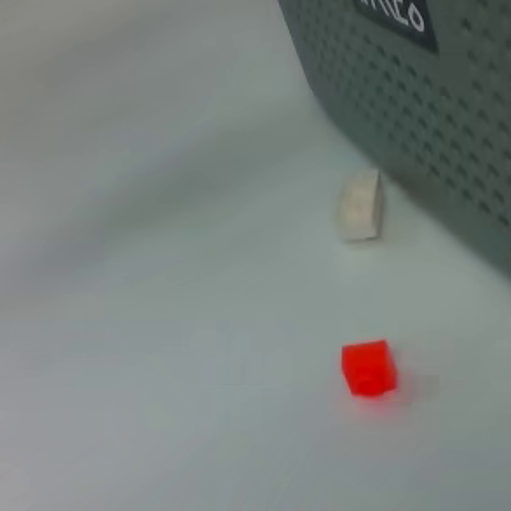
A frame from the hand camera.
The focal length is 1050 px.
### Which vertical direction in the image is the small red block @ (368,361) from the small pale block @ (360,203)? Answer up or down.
down

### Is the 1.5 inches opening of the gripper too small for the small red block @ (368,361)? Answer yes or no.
no

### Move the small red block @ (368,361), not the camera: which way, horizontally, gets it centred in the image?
left

